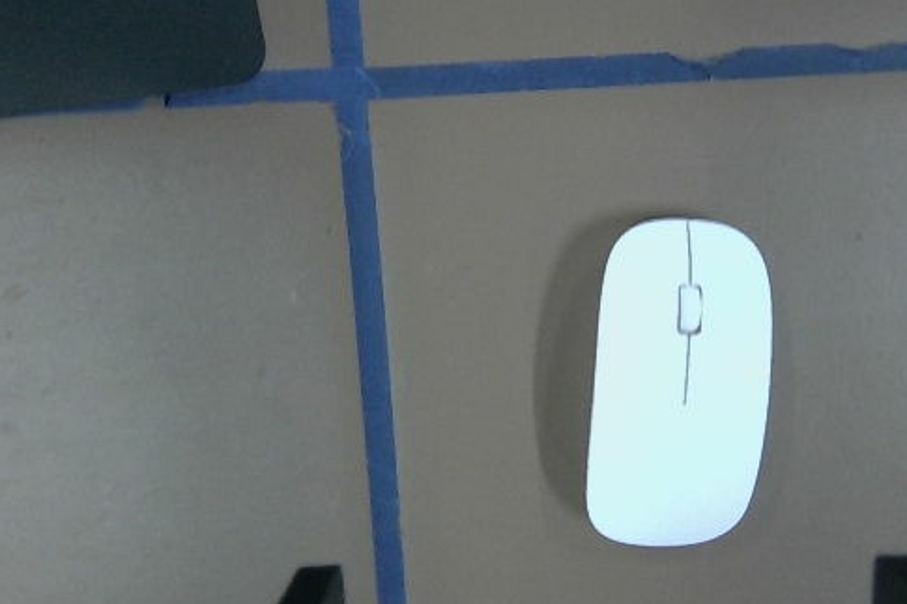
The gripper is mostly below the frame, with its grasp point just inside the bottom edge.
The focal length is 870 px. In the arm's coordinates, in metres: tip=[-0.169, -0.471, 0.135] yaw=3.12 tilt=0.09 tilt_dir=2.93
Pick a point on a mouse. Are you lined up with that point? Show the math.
Mouse: pixel (681, 367)
Where the gripper would land: (539, 383)
Gap right in the image ≈ 0.044 m
Gap up in the image ≈ 0.008 m
Image right, in the arm's axes = (cos(yaw), sin(yaw)) = (cos(3.12), sin(3.12)) = (-1.000, 0.022)
Image up, in the arm's axes = (-sin(yaw), cos(yaw)) = (-0.022, -1.000)
Move = gap right × image right + gap up × image up = 0.044 × (-1.000, 0.022) + 0.008 × (-0.022, -1.000) = (-0.044, -0.007) m
Target = tip + move = (-0.169, -0.471) + (-0.044, -0.007) = (-0.213, -0.478) m
Length of the move = √((-0.044)² + (-0.007)²) = 0.045 m
Lined up (within 0.02 m)? 0.045 ≥ 0.02, so no
